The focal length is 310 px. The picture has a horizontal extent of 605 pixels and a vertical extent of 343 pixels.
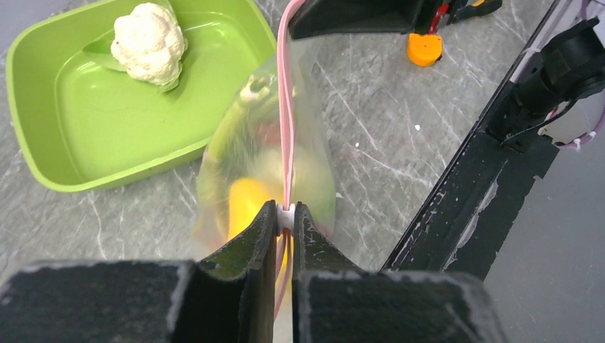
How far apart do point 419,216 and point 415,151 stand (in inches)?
4.11

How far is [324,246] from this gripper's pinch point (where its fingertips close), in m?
0.059

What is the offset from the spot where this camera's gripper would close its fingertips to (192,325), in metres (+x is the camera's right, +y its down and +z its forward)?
(-0.005, -0.002, -0.117)

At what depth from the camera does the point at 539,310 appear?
0.423m

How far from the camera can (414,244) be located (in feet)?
1.462

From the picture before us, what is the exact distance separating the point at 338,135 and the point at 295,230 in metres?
0.401

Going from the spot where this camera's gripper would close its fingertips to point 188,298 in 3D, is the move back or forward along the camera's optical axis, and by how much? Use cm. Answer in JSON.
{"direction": "back", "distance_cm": 11.7}

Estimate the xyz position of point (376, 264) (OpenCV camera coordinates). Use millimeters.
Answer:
(106, 128, 437)

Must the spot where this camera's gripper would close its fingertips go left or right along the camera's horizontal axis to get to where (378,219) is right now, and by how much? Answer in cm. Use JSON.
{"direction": "right", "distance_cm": 12.0}

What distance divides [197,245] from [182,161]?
0.398 feet

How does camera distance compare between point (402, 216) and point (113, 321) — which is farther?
point (402, 216)

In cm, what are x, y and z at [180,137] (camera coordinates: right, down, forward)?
(-18.9, -5.6, 48.0)

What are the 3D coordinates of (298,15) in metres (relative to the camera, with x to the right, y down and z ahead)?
(-0.002, -0.096, 0.187)

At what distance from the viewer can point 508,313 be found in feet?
1.380

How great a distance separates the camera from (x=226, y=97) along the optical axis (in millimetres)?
504

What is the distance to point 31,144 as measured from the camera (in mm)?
393

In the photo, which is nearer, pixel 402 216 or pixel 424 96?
pixel 402 216

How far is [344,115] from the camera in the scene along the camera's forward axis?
506 mm

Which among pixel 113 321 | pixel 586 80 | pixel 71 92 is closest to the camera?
pixel 113 321

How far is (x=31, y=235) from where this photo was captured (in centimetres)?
42.9

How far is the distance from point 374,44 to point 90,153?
0.504 m

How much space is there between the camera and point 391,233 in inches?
17.76

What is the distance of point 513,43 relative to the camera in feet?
1.850

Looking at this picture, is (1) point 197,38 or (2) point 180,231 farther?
(1) point 197,38

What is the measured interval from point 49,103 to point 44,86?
0.029m

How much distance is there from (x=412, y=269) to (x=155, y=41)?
49.1cm

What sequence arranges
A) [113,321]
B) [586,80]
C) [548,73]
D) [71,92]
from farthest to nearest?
[71,92]
[548,73]
[586,80]
[113,321]
